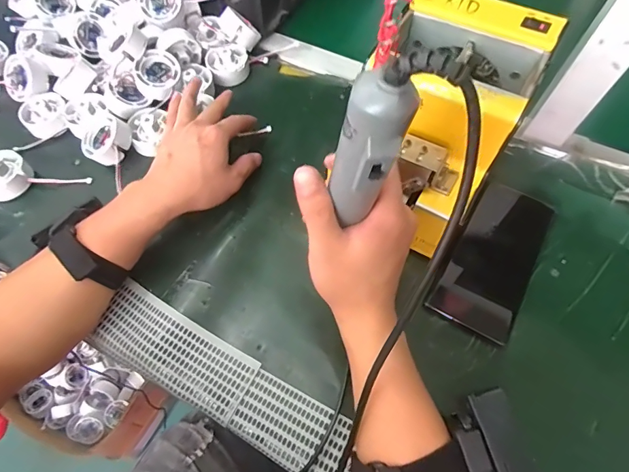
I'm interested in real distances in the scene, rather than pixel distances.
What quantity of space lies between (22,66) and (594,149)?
0.67m

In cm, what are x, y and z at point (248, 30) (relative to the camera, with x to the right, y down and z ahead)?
(-8.5, -26.0, 51.3)

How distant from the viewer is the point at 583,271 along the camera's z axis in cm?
41.0

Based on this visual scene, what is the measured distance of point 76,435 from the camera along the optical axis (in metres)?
0.81

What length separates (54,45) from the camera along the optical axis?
0.52m

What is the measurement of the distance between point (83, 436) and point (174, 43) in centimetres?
79.4

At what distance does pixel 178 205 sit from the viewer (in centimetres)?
36.2

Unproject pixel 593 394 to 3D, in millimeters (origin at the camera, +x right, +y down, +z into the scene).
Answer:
(233, 133, 363)

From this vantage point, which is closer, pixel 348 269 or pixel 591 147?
pixel 348 269

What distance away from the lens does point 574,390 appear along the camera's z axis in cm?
36.3

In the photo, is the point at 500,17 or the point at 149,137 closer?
the point at 500,17

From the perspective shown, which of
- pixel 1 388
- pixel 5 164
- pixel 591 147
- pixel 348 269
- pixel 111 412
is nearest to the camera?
pixel 348 269

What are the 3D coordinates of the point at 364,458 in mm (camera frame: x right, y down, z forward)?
(33, 148, 276)

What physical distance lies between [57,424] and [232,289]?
0.74m

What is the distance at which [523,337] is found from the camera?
375 mm

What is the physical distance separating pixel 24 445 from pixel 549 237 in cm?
127.7

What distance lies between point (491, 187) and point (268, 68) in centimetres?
33.5

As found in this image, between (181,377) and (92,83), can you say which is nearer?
(181,377)

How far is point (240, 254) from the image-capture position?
0.40 meters

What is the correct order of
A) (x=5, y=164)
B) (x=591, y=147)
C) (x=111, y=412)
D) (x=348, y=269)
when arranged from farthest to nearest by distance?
(x=111, y=412), (x=591, y=147), (x=5, y=164), (x=348, y=269)

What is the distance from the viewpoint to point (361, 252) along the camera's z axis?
27.3 cm

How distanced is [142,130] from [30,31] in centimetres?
24.9

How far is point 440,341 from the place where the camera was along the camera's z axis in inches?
14.74
